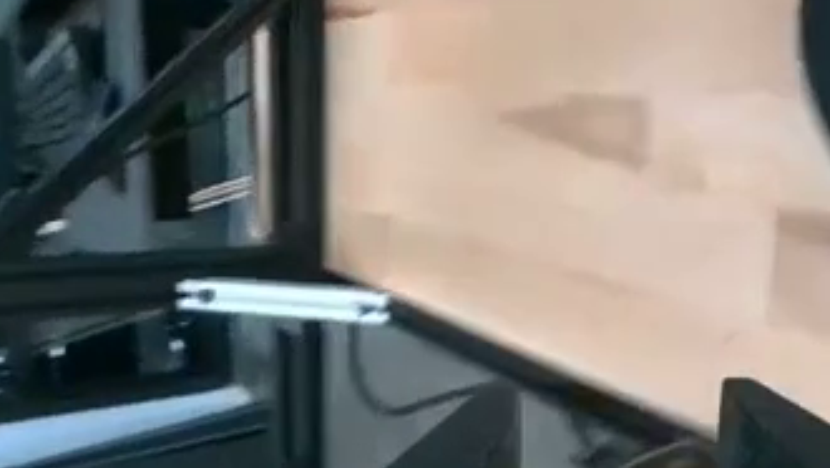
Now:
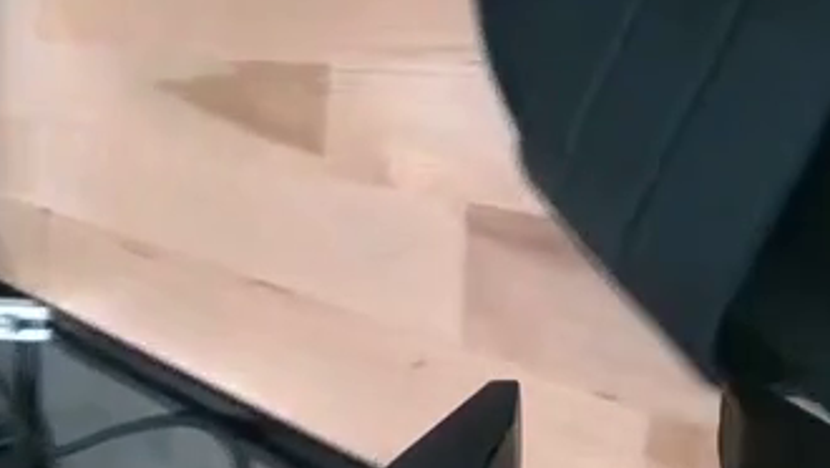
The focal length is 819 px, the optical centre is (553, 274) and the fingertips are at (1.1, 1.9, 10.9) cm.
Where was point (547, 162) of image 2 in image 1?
out of view
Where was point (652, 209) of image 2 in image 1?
out of view
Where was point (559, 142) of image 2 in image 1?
out of view
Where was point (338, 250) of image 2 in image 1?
[654, 246]
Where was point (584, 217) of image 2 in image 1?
out of view
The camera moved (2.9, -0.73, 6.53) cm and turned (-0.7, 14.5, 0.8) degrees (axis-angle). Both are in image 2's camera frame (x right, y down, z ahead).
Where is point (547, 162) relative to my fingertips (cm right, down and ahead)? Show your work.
In image 1: out of view, so can't triangulate
Estimated depth ~ 15.9 cm
Right of the camera = (x - centre x) * depth / focal length = (547 - 553) * 15.9 / 819 = -0.1 cm
Down from the camera = (y - centre y) * depth / focal length = (162 - 274) * 15.9 / 819 = -2.2 cm
Offset = (right, down, depth) - fingertips = (-0.1, -2.2, 15.9) - (1.1, 1.9, 10.9) = (-1.2, -4.1, 5.0) cm
Between the fingers? no
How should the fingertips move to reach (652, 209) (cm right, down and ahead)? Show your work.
In image 1: out of view, so can't triangulate
Estimated depth ~ 13.5 cm
Right of the camera = (x - centre x) * depth / focal length = (652 - 553) * 13.5 / 819 = 1.6 cm
Down from the camera = (y - centre y) * depth / focal length = (209 - 274) * 13.5 / 819 = -1.1 cm
Offset = (right, down, depth) - fingertips = (1.6, -1.1, 13.5) - (1.1, 1.9, 10.9) = (0.5, -3.0, 2.6) cm
Between the fingers? no
